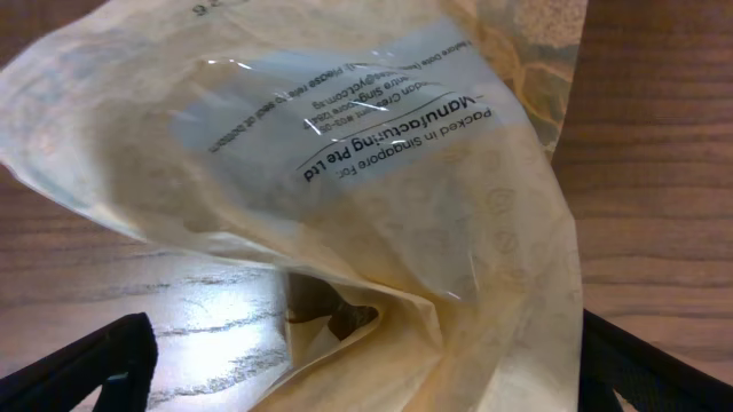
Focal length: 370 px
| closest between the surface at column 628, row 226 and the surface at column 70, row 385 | surface at column 70, row 385 |
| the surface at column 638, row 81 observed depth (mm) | 117 |
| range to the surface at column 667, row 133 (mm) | 120 |
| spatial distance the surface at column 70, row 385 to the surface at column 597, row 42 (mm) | 159 |
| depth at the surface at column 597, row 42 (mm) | 114 |
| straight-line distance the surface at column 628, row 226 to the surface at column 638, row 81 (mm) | 48 |
